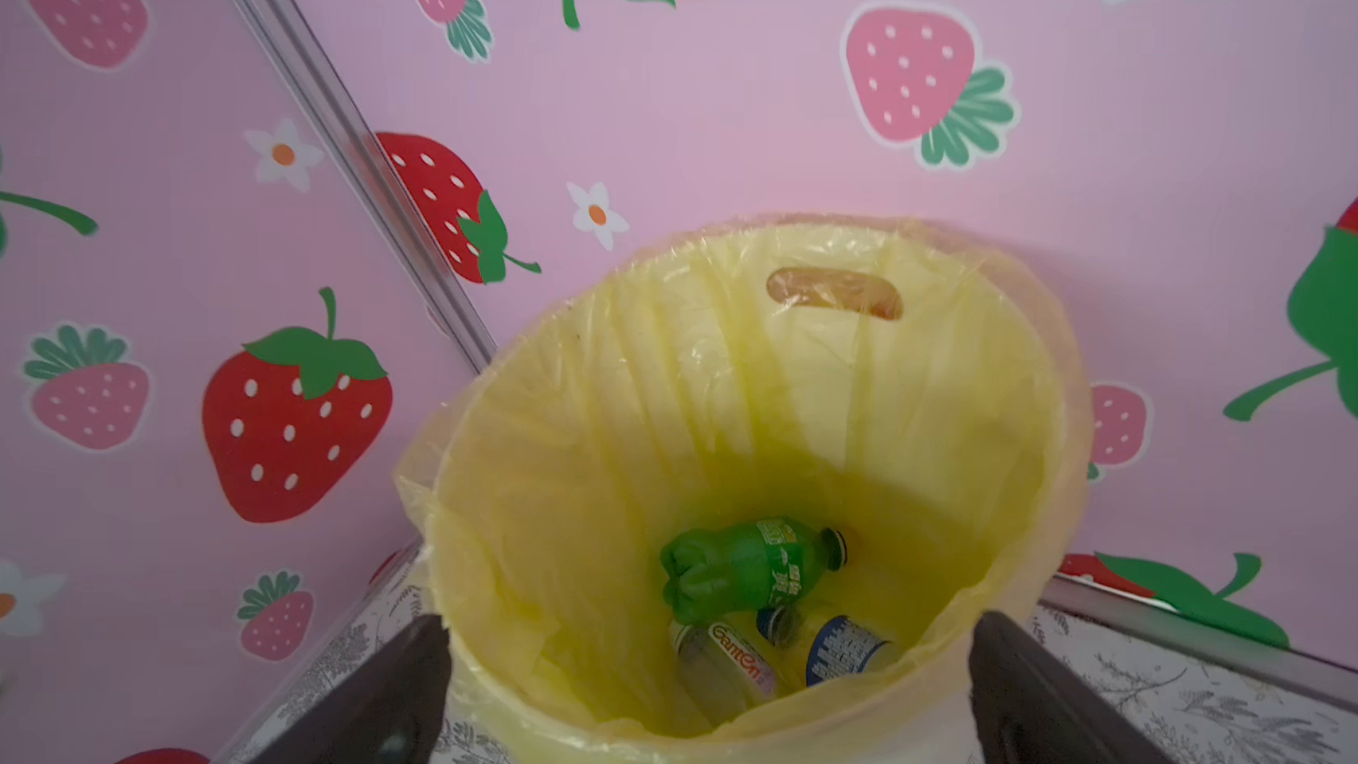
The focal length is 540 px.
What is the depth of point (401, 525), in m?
0.66
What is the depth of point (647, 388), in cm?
37.1
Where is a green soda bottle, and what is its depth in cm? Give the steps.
Pixel: (747, 567)
Endpoints: (667, 581), (845, 555)
Apparent size = sqrt((845 - 667)^2 + (581 - 555)^2) = 180 px
True size: about 14.4 cm
Depth = focal length * true size / apparent size = 540 * 14.4 / 180 = 43.2 cm
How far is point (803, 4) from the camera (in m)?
0.29
